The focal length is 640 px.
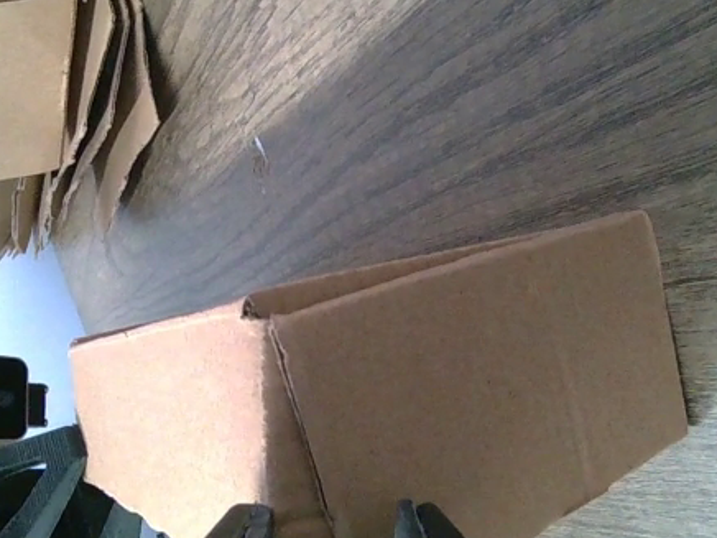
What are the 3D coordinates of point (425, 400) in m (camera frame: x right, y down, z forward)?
(0.011, 0.021, 0.103)

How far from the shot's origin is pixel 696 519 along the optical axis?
149mm

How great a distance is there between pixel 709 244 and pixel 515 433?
56 millimetres

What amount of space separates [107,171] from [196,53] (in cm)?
11.6

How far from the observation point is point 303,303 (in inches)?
3.90

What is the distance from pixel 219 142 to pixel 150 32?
73 mm

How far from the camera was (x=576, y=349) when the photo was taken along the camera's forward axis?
0.12 meters

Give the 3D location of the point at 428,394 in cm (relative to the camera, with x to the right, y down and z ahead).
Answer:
(1.1, 2.0, 10.4)

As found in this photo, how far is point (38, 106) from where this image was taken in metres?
0.36

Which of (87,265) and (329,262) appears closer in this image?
(329,262)

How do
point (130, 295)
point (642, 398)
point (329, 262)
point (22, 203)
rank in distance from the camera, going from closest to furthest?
point (642, 398)
point (329, 262)
point (130, 295)
point (22, 203)

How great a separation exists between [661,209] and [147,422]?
0.12 metres

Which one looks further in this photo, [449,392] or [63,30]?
[63,30]

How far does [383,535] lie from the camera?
0.313ft

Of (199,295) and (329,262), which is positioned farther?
(199,295)

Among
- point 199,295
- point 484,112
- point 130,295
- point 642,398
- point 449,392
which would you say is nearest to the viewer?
point 449,392

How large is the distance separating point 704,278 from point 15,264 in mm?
742

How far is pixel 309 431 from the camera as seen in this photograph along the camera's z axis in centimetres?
9.1

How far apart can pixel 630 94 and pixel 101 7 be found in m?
0.27

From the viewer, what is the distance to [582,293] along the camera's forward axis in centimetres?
12.7

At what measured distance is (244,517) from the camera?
8.4 centimetres

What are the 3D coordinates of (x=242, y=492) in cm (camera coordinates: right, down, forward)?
(-1.9, 3.6, 10.0)

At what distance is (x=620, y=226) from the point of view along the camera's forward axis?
133 millimetres
